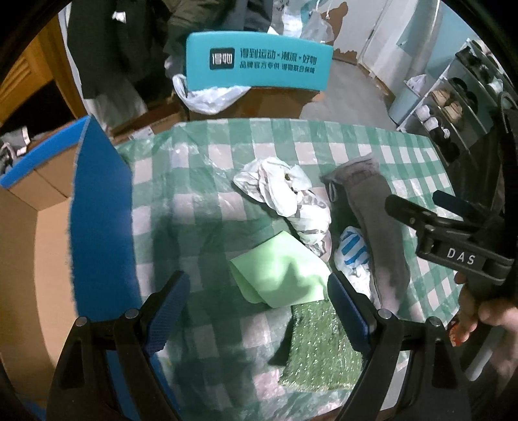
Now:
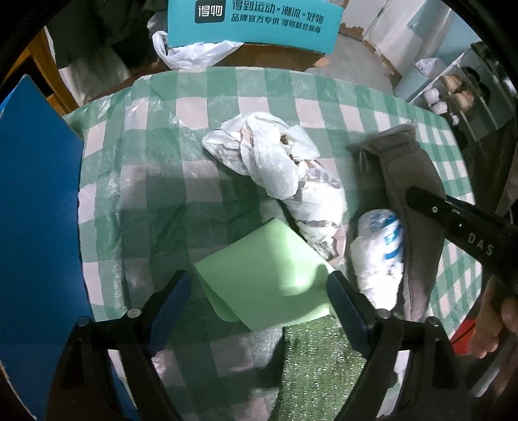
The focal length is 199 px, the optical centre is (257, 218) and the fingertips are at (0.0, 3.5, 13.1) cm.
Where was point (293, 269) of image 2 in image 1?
[297, 265]
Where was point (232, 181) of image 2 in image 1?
[252, 206]
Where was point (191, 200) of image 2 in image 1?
[225, 219]
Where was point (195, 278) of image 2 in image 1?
[229, 272]
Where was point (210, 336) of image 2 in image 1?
[239, 313]
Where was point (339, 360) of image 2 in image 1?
[334, 332]
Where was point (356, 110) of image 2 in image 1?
[343, 146]
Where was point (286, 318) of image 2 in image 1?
[293, 299]
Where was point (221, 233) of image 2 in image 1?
[247, 241]
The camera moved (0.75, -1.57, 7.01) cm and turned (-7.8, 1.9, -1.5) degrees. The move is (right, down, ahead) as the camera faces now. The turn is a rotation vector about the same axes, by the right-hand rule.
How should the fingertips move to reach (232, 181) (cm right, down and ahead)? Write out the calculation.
Same point in image 1: (252, 206)
Lens distortion: small
Corrected for the turn = (252, 206) rotated by (7.8, -1.9, 1.5) degrees = (246, 178)
Disparity in x = 246 - 232 = 14 px
Pixels from centre = 246 - 257 = -11 px
Depth = (focal length * move right - pixels from centre * move ahead) / disparity = (199 * 0.75 - (-11) * 7.01) / 14 = (149.25 - (-77.11)) / 14 = 226.36 / 14 = 16.2 cm
Right of the camera = (x - centre x) * depth / focal length = (232 - 257) * 16.2 / 199 = -2.0 cm
Down from the camera = (y - centre y) * depth / focal length = (181 - 218) * 16.2 / 199 = -3.0 cm
Offset = (right, down, depth) - fingertips = (-2.0, -3.0, 16.2) - (0.0, 3.5, 13.1) = (-2.0, -6.5, 3.1) cm
Would closing now pinch that exact spot? no
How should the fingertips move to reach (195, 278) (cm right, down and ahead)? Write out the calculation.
Same point in image 1: (229, 272)
Lens distortion: small
Corrected for the turn = (229, 272) rotated by (7.8, -1.9, 1.5) degrees = (222, 243)
Disparity in y = 243 - 278 = -35 px
Pixels from centre = 243 - 218 = 25 px
Depth = (focal length * move down - pixels from centre * move ahead) / disparity = (199 * (-1.57) - 25 * 7.01) / (-35) = (-312.43 - 175.25) / (-35) = -487.68 / (-35) = 13.9 cm
Right of the camera ≈ -4.7 cm
Down from the camera ≈ 4.5 cm
Offset = (right, down, depth) - fingertips = (-4.7, 4.5, 13.9) - (0.0, 3.5, 13.1) = (-4.7, 1.0, 0.8) cm
Would closing now pinch that exact spot? maybe
